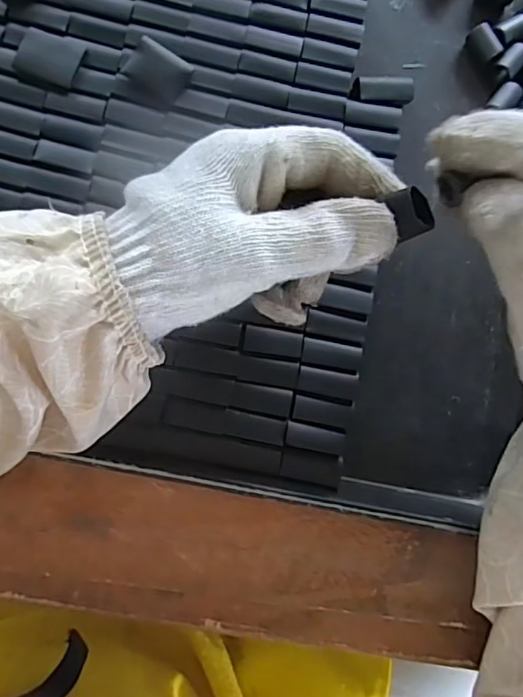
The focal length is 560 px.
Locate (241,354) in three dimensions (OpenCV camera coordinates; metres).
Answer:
(-0.010, 0.003, 0.294)

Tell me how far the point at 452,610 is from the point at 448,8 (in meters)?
0.348

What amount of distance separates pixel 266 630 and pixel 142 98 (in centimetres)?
29.8

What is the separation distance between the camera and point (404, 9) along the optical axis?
332mm

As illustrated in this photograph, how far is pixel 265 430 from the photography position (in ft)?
0.962

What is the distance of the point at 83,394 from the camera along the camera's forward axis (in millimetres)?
212

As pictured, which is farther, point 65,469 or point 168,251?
point 65,469

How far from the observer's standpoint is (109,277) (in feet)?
0.657

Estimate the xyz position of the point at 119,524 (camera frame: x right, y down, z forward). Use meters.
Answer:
(-0.075, 0.091, 0.297)

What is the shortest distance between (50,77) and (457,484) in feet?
1.020

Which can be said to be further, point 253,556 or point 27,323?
point 253,556

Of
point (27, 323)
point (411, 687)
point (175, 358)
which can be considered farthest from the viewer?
point (411, 687)

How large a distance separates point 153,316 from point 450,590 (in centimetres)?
22.4

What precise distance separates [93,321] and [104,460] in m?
0.098

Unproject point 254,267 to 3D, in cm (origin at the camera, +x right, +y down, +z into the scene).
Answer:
(-0.3, -3.0, 20.8)

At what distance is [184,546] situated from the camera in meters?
0.300

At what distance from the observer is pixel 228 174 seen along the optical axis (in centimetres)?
20.8

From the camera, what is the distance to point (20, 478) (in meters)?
0.296

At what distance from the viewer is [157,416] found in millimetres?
285

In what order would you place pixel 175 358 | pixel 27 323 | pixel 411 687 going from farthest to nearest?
1. pixel 411 687
2. pixel 175 358
3. pixel 27 323

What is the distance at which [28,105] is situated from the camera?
291 millimetres

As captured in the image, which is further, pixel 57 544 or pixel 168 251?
pixel 57 544

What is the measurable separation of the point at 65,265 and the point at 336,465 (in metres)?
0.173
